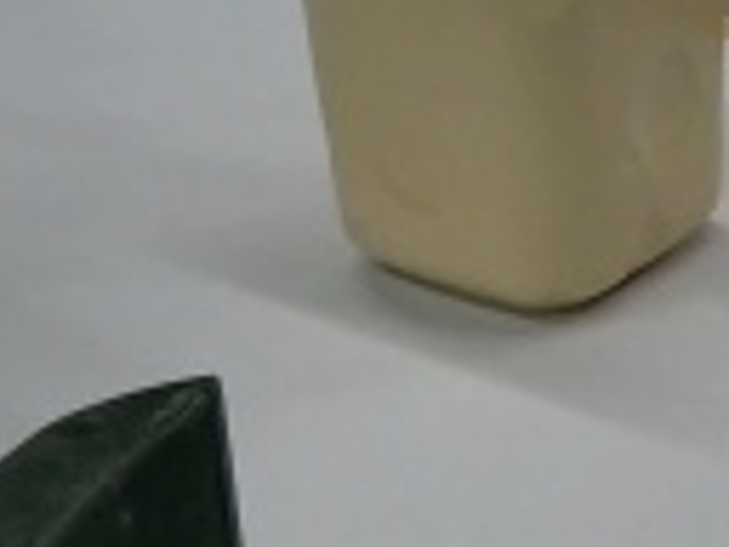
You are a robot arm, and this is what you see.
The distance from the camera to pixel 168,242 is 14.5 in.
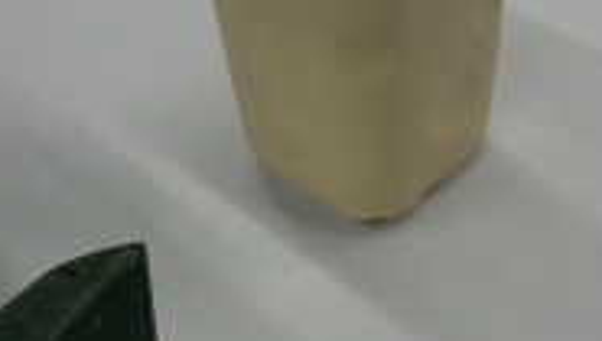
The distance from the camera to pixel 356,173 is 9.9 in.
